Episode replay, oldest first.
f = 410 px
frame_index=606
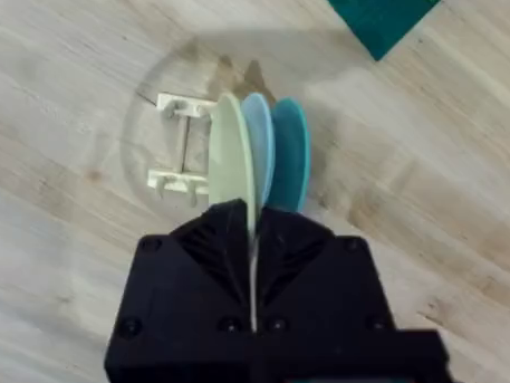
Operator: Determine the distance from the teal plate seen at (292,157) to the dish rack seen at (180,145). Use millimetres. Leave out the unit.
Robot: 123
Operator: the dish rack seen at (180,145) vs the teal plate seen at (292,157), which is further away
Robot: dish rack
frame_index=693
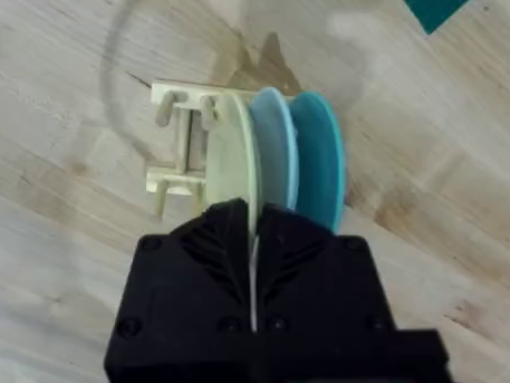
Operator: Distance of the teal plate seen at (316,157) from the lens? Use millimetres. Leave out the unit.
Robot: 227
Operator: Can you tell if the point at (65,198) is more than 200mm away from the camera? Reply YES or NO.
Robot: YES
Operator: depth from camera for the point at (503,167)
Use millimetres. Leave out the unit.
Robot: 348
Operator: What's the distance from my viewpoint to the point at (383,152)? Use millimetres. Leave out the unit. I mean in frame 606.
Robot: 398
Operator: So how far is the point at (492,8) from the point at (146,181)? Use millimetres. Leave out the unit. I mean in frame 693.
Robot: 285
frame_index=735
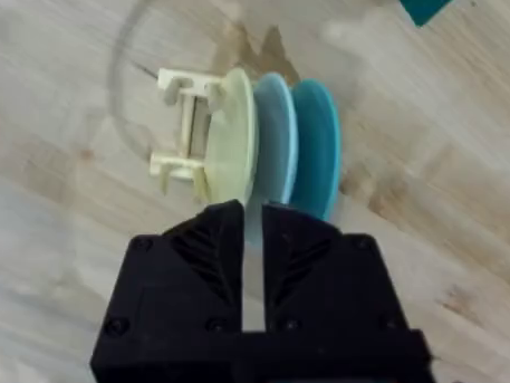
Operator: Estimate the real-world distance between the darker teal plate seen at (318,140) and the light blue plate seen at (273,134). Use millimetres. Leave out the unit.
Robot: 27
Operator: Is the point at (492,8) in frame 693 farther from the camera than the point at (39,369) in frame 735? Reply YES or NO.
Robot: NO
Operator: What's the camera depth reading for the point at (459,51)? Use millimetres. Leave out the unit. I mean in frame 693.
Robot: 303
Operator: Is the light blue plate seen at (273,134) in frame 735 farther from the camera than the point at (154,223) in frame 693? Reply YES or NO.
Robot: NO
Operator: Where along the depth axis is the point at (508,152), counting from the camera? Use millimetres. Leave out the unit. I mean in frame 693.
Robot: 343
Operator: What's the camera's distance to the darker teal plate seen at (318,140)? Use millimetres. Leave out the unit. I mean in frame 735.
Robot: 239
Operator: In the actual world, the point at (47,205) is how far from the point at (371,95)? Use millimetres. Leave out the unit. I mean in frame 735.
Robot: 282
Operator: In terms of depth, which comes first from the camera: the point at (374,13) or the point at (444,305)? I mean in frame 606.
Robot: point at (374,13)
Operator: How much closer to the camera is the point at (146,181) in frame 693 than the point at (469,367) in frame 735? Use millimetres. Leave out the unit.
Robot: 153
